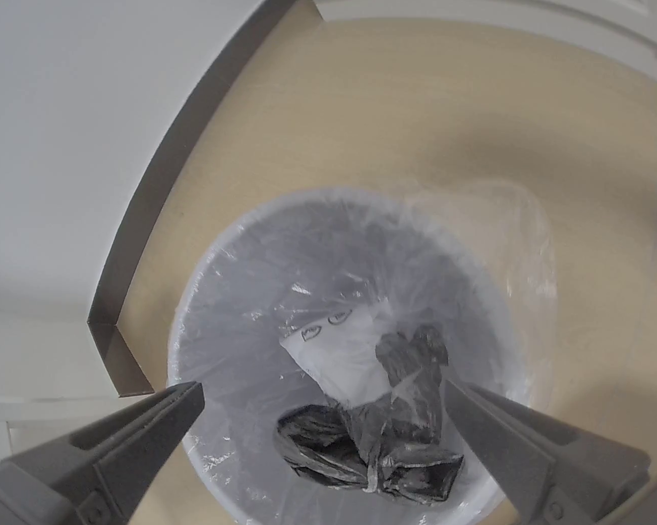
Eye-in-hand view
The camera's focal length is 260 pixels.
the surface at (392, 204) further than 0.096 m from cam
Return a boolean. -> True
